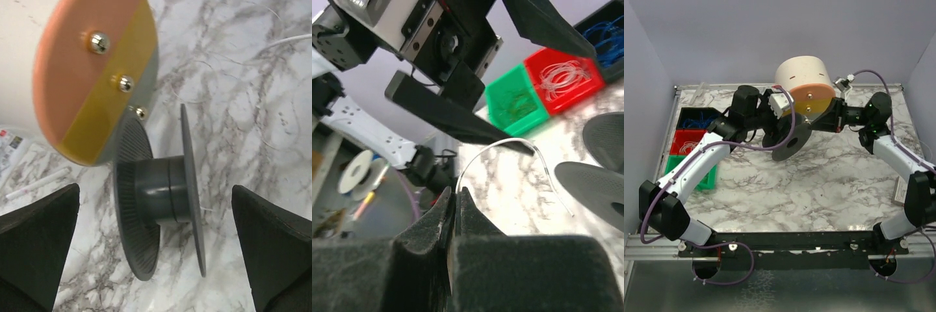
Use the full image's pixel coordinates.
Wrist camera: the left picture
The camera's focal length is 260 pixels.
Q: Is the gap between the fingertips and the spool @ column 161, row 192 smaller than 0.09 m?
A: no
